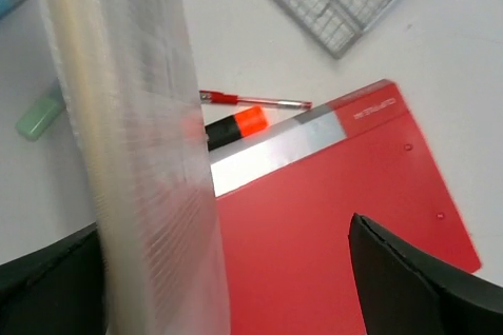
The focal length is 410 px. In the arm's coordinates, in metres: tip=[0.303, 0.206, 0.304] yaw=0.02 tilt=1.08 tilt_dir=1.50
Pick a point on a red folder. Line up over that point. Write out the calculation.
Red folder: pixel (285, 221)
Going straight down, the gripper lands at: (205, 243)
Gap right in the picture ~ 0.084 m
Gap up in the picture ~ 0.024 m
Picture right, in the arm's axes = (cos(yaw), sin(yaw)) = (cos(0.02), sin(0.02)) = (1.000, 0.020)
Picture up, in the arm's axes = (-sin(yaw), cos(yaw)) = (-0.020, 1.000)
Move = gap right * picture right + gap up * picture up = 0.084 * (1.000, 0.020) + 0.024 * (-0.020, 1.000) = (0.084, 0.026) m
Target = tip + move = (0.303, 0.206) + (0.084, 0.026) = (0.387, 0.232) m
Length of the move = sqrt(0.084**2 + 0.026**2) = 0.088 m
Lined up to begin with (within 0.02 m)? 0.088 >= 0.02, so no
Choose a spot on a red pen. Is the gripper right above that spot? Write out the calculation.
Red pen: pixel (208, 97)
Going straight down, the gripper lands at: (205, 243)
Gap right in the picture ~ -0.003 m
Gap up in the picture ~ 0.158 m
Picture right, in the arm's axes = (cos(yaw), sin(yaw)) = (cos(0.02), sin(0.02)) = (1.000, 0.020)
Picture up, in the arm's axes = (-sin(yaw), cos(yaw)) = (-0.020, 1.000)
Move = gap right * picture right + gap up * picture up = -0.003 * (1.000, 0.020) + 0.158 * (-0.020, 1.000) = (-0.006, 0.158) m
Target = tip + move = (0.303, 0.206) + (-0.006, 0.158) = (0.297, 0.364) m
Length of the move = sqrt((-0.006)**2 + 0.158**2) = 0.158 m
Lined up (within 0.02 m)? 0.158 >= 0.02, so no
